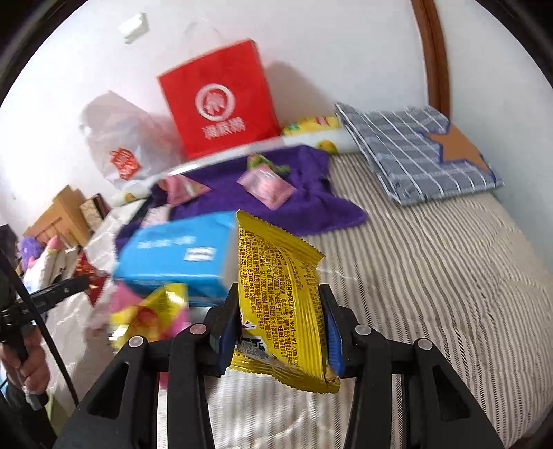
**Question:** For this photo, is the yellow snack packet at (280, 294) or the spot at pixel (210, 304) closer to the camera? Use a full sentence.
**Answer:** In this photo, of the yellow snack packet at (280, 294) and the spot at pixel (210, 304), the one closer to the camera is the yellow snack packet at (280, 294).

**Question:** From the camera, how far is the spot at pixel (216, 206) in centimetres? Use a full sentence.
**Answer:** The camera is separated from the spot at pixel (216, 206) by 33.3 centimeters.

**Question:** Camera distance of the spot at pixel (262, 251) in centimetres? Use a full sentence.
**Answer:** The z-distance from the camera to the spot at pixel (262, 251) is 9.8 centimeters.

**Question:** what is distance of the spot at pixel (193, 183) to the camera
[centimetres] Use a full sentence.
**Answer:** In this image, the depth of the spot at pixel (193, 183) is roughly 36.5 centimeters.

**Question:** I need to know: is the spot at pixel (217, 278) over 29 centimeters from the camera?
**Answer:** Nope

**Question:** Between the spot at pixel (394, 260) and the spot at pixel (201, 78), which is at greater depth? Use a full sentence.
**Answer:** Of the spot at pixel (394, 260) and the spot at pixel (201, 78), the one sitting further away is the spot at pixel (201, 78).

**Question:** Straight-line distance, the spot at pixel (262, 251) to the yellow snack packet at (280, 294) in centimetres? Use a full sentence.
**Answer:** distance from the spot at pixel (262, 251) to the yellow snack packet at (280, 294) is roughly 2.1 centimeters

